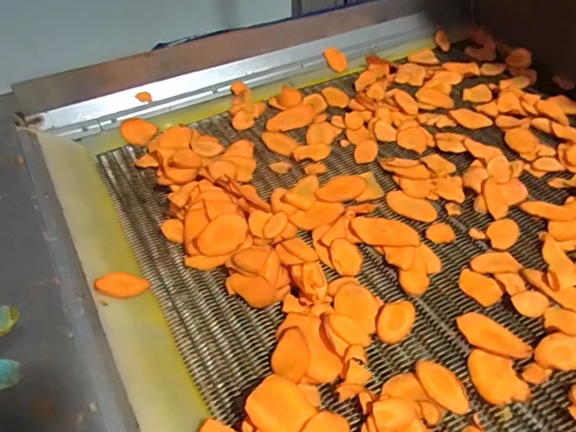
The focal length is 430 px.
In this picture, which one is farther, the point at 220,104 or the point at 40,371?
the point at 220,104

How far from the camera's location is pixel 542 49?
82.4cm

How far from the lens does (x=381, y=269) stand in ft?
1.58

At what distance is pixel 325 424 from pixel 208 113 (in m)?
0.52

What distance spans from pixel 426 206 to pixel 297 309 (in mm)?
223

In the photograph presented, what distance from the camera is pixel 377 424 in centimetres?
36.0

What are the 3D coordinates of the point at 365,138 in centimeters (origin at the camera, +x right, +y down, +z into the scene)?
(11.6, -11.6, 64.4)

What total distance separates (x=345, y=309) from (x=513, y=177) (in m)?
0.31

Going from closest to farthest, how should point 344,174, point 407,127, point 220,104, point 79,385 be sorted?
point 79,385, point 344,174, point 407,127, point 220,104

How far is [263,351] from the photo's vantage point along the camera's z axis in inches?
16.50

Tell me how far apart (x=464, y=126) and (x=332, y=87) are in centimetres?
22.8

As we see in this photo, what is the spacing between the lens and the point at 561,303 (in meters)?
0.45

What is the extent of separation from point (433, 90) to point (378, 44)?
15.7cm

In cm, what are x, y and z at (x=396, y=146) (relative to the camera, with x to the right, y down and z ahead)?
(16.0, -10.3, 63.3)

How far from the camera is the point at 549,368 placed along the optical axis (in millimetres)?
397

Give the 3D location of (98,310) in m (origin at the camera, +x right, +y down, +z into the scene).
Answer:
(-0.181, 0.090, 0.411)

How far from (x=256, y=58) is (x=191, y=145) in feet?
0.73

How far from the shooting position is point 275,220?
1.721ft

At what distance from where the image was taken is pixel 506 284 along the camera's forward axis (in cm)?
46.1

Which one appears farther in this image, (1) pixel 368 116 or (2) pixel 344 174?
(1) pixel 368 116

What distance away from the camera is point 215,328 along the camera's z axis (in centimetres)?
45.1

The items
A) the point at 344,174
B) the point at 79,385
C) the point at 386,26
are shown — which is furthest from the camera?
the point at 386,26
